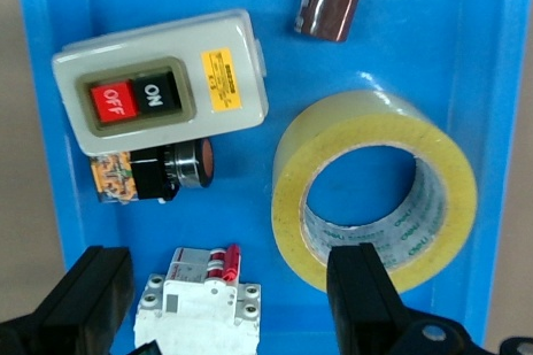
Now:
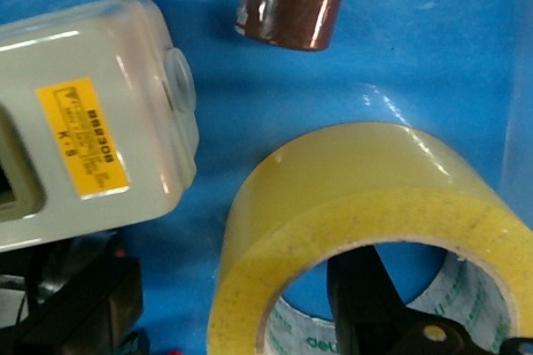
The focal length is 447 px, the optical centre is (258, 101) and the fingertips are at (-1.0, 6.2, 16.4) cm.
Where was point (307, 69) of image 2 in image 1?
[331, 56]
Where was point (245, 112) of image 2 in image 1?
[293, 81]
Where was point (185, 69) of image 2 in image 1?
[261, 52]
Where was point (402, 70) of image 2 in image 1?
[387, 58]
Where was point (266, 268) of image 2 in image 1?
[309, 158]
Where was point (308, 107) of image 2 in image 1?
[330, 79]
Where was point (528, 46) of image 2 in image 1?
[463, 47]
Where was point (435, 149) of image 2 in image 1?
[404, 102]
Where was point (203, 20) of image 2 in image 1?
[272, 24]
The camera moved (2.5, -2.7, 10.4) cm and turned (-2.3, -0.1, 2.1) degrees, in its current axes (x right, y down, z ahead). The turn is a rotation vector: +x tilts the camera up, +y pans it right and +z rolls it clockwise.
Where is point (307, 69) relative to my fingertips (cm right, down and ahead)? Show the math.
Same point in image 1: (331, 56)
Lens distortion: small
Corrected for the turn = (331, 56) rotated by (2.3, 0.1, -2.1) degrees = (330, 35)
Shift in y = 35 − 69 = -34 px
Pixels from centre = 35 − 101 = -66 px
Depth = (focal length × move down − pixels from centre × move ahead) ÷ shift = (447 × (-2.7) − (-66) × 10.4) ÷ (-34) = (-1206.9 − (-686.4)) ÷ (-34) = -520.5 ÷ (-34) = 15.3 cm
Right of the camera = (x − centre x) × depth ÷ focal length = (307 − 258) × 15.3 ÷ 447 = 1.7 cm
Down from the camera = (y − centre y) × depth ÷ focal length = (69 − 101) × 15.3 ÷ 447 = -1.1 cm
Offset = (right, down, depth) − fingertips = (1.7, -1.1, 15.3) − (-1.0, 6.2, 16.4) = (2.7, -7.3, -1.1) cm
Would closing now pinch that exact spot? no
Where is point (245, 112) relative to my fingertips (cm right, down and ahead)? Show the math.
Same point in image 1: (293, 81)
Lens distortion: small
Corrected for the turn = (293, 81) rotated by (2.3, 0.1, -2.1) degrees = (293, 62)
Shift in y = 62 − 112 = -50 px
Pixels from centre = 62 − 101 = -39 px
Depth = (focal length × move down − pixels from centre × move ahead) ÷ shift = (447 × (-2.7) − (-39) × 10.4) ÷ (-50) = (-1206.9 − (-405.6)) ÷ (-50) = -801.3 ÷ (-50) = 16.0 cm
Right of the camera = (x − centre x) × depth ÷ focal length = (245 − 258) × 16.0 ÷ 447 = -0.5 cm
Down from the camera = (y − centre y) × depth ÷ focal length = (112 − 101) × 16.0 ÷ 447 = 0.4 cm
Offset = (right, down, depth) − fingertips = (-0.5, 0.4, 16.0) − (-1.0, 6.2, 16.4) = (0.5, -5.8, -0.4) cm
Would closing now pinch that exact spot? no
